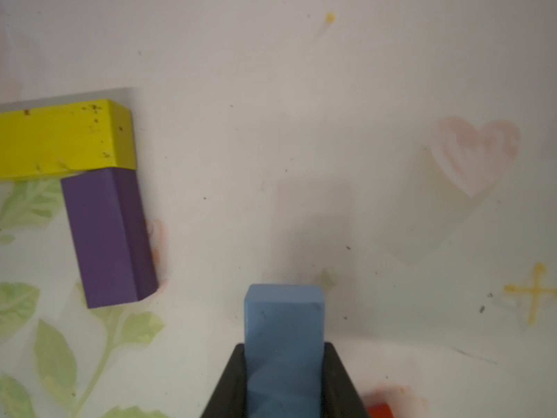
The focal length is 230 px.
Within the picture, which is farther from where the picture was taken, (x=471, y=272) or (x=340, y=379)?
(x=471, y=272)

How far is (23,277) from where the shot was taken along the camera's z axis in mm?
137

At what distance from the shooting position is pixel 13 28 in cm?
12.9

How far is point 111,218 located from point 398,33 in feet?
0.51

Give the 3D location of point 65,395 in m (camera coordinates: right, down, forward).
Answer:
(-0.128, 0.105, 0.139)

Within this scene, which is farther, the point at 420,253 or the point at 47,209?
the point at 47,209

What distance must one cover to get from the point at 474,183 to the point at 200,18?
0.487 feet

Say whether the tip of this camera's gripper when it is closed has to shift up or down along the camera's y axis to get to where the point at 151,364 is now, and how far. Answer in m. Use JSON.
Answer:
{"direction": "down", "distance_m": 0.029}

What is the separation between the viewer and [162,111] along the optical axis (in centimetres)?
12.2

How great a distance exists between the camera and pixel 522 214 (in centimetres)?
10.4

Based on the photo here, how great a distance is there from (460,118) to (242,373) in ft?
0.43

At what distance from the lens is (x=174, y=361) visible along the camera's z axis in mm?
130

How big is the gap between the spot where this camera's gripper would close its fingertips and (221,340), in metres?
0.05

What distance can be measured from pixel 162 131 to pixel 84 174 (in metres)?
0.04

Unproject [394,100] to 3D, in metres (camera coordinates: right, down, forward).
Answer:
(0.053, -0.046, 0.108)

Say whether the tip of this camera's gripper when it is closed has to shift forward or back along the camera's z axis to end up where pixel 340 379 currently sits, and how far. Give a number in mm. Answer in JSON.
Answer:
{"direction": "back", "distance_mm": 23}

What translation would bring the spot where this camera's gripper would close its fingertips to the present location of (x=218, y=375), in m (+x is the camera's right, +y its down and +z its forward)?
(-0.036, 0.032, 0.034)

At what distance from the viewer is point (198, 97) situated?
0.391 ft

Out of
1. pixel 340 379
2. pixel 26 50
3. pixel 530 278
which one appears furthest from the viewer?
pixel 26 50

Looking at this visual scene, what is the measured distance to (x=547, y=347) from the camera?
0.11 metres

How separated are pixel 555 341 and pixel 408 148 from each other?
0.359ft

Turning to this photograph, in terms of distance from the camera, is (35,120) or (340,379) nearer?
(340,379)

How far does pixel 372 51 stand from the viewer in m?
0.11

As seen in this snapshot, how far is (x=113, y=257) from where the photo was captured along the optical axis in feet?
0.37

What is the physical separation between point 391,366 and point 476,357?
0.133 feet

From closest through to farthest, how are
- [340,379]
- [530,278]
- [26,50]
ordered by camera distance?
1. [340,379]
2. [530,278]
3. [26,50]

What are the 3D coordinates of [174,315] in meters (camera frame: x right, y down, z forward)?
(-0.057, 0.055, 0.128)
